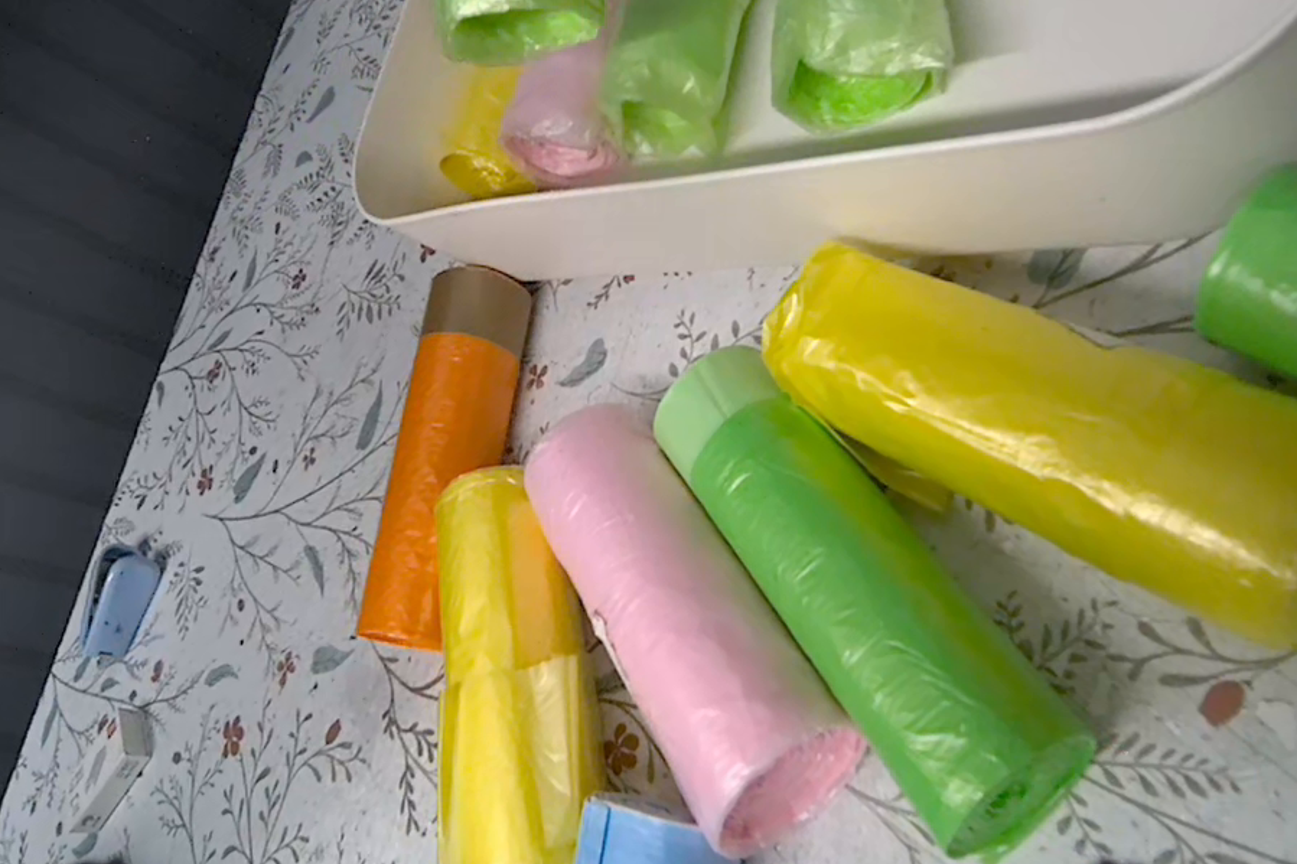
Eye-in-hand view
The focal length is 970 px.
* **the pink roll at pixel (761,743) len (m):** 0.135
* **the pink roll at pixel (761,743) width estimate (m):** 0.045
* **3D distance between the pink roll at pixel (761,743) and the orange roll at pixel (472,335) (m):** 0.211
